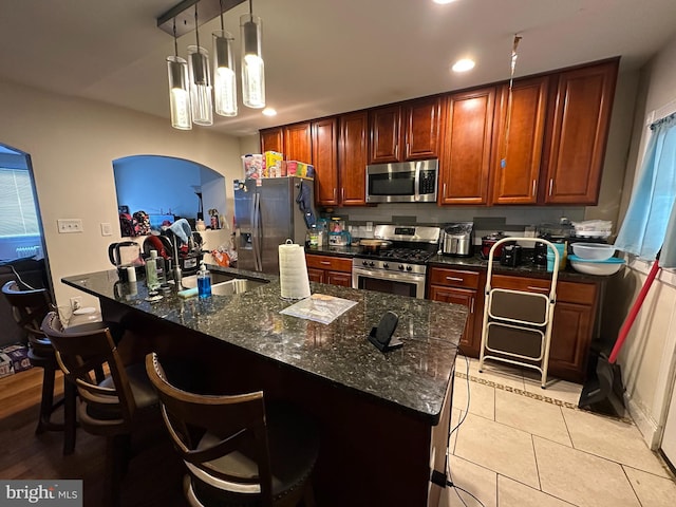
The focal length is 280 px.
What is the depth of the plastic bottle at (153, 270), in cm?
173.8
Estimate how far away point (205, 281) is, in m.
1.585
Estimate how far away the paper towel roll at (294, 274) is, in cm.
151.9
